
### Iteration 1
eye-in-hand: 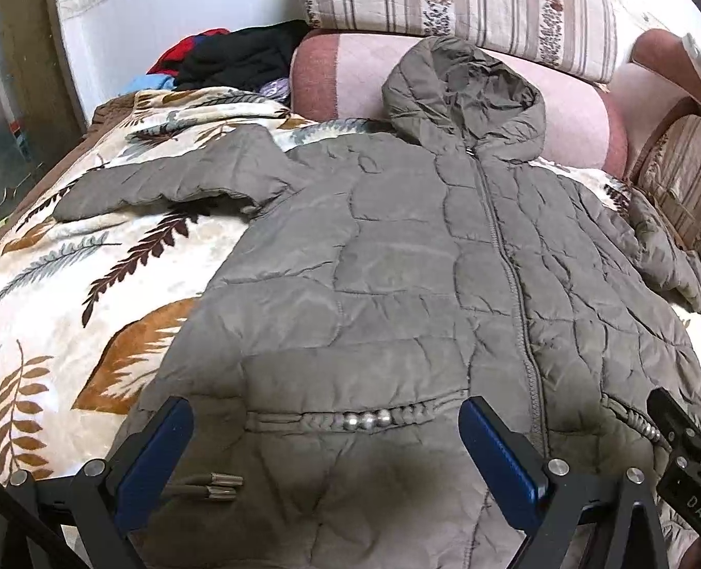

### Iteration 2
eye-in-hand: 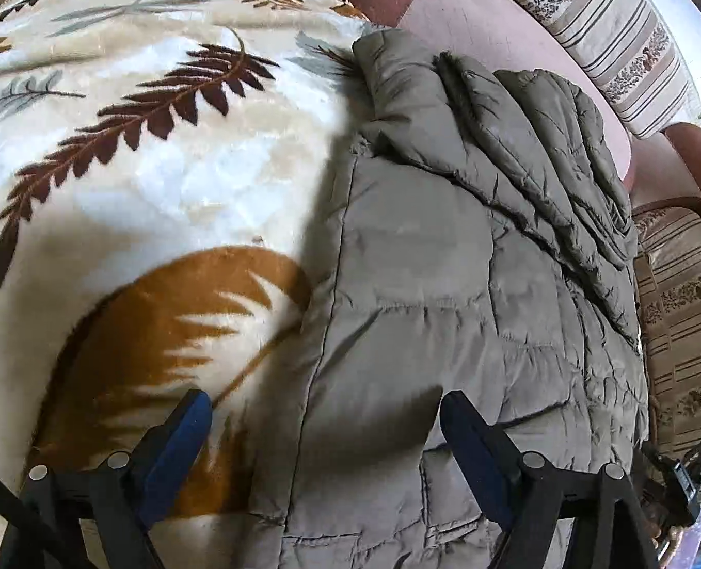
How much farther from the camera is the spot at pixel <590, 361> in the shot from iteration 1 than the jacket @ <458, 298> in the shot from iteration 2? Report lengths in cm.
4.9

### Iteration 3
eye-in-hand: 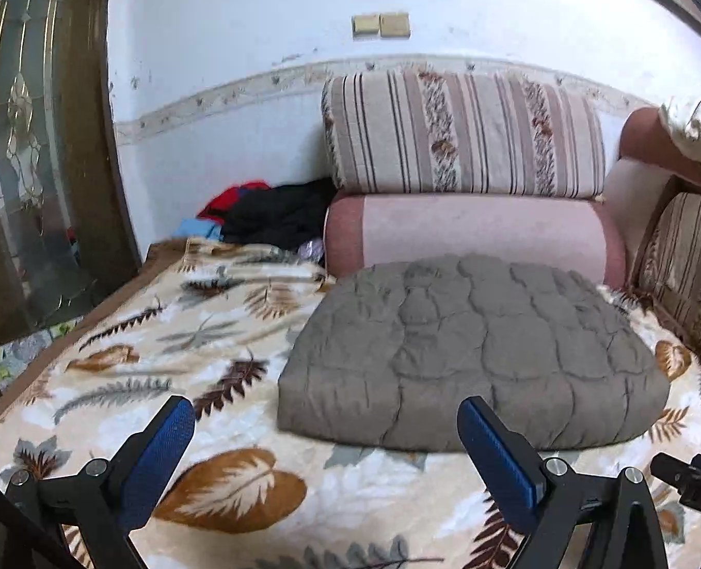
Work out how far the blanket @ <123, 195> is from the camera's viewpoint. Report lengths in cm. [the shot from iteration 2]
11.3

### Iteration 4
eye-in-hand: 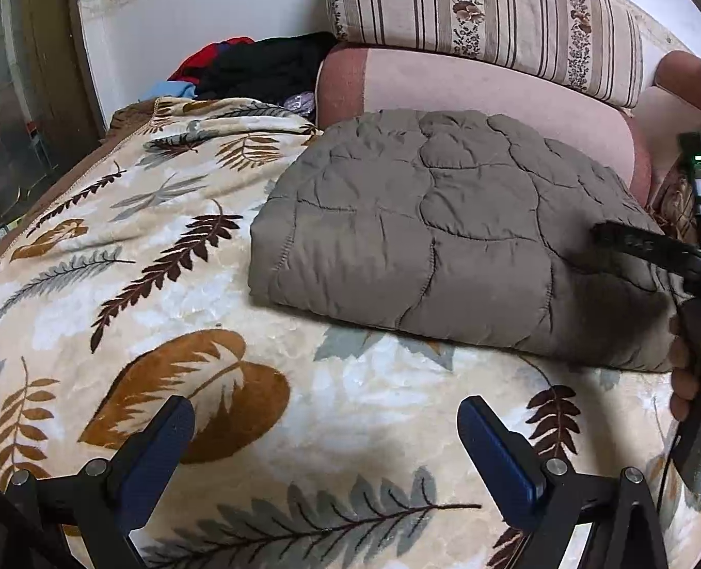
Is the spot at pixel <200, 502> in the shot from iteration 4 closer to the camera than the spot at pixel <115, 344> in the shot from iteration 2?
no
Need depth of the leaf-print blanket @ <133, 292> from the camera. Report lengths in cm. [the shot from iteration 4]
26.6
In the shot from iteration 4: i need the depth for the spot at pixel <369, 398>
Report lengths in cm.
21.7
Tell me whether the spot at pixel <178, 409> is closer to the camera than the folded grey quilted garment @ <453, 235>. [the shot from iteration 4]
yes
